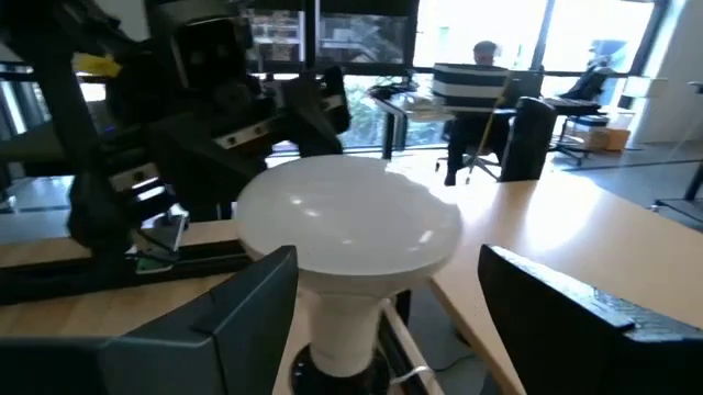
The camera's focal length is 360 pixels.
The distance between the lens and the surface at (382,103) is 215.6 centimetres.
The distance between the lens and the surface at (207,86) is 23.9 centimetres.
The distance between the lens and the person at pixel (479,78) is 199.3 centimetres.
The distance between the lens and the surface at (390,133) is 235.8 centimetres.
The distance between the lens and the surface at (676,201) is 262.0 centimetres.
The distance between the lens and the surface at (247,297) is 7.0 centimetres.
